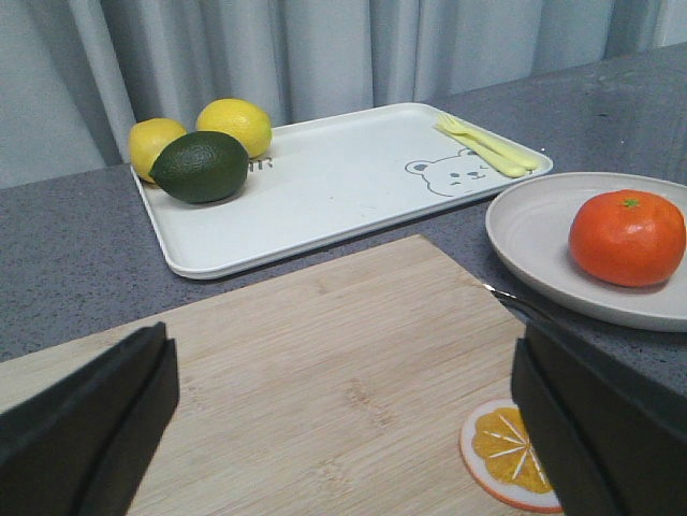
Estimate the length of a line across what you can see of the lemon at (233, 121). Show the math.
Actual size ≈ 7.5 cm
Edges: (207, 107), (270, 140)
Size in the image = √((270 - 207)² + (140 - 107)²) = 71 px
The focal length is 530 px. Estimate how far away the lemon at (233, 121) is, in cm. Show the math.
Distance from the camera = focal length × actual size / size in the image = 530 × 7.5 / 71 = 56.0 cm
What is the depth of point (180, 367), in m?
0.296
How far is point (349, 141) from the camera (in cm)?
62.5
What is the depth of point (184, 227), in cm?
46.0
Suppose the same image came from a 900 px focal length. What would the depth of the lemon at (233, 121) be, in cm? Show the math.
Distance from the camera = focal length × actual size / size in the image = 900 × 7.5 / 71 = 95.1 cm
